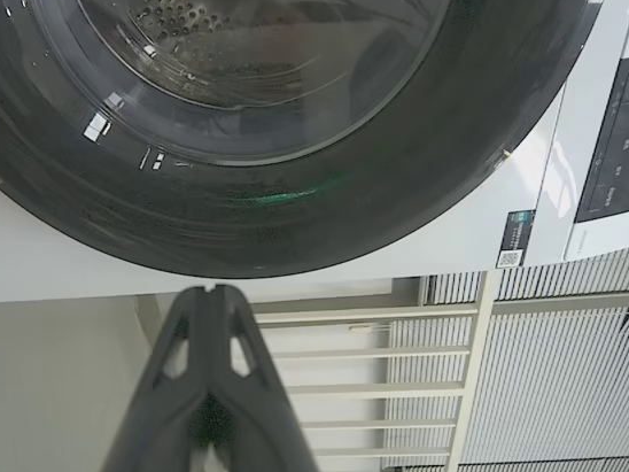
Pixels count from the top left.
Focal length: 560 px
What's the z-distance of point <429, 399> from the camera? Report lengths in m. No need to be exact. 2.15 m from the camera.
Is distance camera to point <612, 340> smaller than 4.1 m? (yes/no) yes
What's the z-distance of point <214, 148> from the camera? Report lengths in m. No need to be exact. I'd say 0.48 m.
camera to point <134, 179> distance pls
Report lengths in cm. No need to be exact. Approximately 47 cm.
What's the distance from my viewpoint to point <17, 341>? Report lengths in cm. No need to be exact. Approximately 97 cm.
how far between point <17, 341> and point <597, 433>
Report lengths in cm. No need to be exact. It's about 233 cm.
